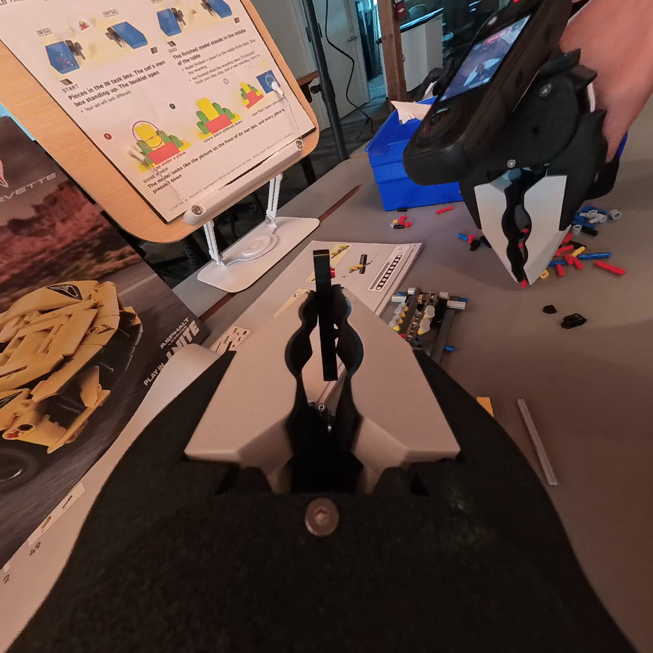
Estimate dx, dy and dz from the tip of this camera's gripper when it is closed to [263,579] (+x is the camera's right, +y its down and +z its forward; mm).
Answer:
(-10, 54, -110)

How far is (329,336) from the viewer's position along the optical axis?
144 millimetres

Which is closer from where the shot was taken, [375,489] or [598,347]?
[375,489]

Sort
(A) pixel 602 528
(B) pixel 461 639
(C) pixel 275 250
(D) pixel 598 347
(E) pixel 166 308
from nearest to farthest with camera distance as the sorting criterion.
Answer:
(B) pixel 461 639, (A) pixel 602 528, (D) pixel 598 347, (E) pixel 166 308, (C) pixel 275 250

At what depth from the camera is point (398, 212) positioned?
45.6 centimetres

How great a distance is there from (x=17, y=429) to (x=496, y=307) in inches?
17.61

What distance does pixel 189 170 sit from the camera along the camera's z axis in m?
0.35

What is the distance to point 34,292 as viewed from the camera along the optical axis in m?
0.24

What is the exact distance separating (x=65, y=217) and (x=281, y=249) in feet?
0.96

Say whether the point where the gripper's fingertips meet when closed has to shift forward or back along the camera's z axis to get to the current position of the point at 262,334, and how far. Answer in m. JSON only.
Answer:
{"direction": "back", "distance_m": 0.048}

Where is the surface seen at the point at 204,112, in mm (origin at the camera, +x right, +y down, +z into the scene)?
(-159, -279, 357)

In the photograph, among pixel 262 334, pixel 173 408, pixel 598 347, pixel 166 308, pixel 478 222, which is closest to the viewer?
pixel 173 408

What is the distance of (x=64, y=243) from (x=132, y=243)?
196.1 centimetres

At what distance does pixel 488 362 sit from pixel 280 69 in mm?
498

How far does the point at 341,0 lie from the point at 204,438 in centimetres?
650.1

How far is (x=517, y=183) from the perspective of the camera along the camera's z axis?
0.22m

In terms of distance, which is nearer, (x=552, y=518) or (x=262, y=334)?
(x=552, y=518)

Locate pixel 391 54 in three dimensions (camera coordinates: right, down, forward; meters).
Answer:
(0.821, -3.423, 3.453)

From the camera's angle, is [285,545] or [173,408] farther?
[173,408]

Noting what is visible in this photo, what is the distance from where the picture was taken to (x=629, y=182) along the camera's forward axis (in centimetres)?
32.7

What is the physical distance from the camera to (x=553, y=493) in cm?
16.2

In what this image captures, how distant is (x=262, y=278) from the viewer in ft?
1.48

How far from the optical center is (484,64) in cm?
15.1

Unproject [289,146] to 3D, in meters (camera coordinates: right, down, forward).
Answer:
(-0.054, -0.264, 0.402)

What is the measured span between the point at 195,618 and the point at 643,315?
0.33m

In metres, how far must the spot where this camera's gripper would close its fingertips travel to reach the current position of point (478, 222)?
0.19

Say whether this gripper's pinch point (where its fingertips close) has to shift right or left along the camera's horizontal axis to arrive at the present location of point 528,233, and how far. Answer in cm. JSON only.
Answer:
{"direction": "right", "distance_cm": 16.3}
